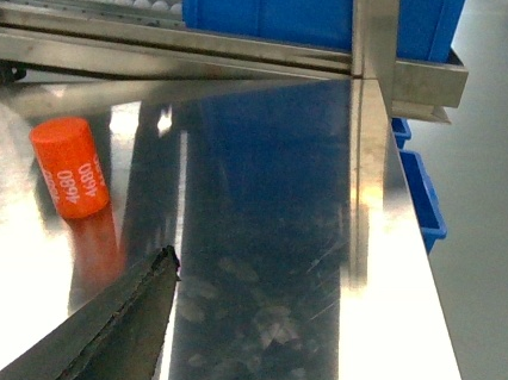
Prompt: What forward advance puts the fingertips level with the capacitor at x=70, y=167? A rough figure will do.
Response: 269 mm

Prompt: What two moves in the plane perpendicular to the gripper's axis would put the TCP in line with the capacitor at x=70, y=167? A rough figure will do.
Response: Left by 231 mm / down by 147 mm

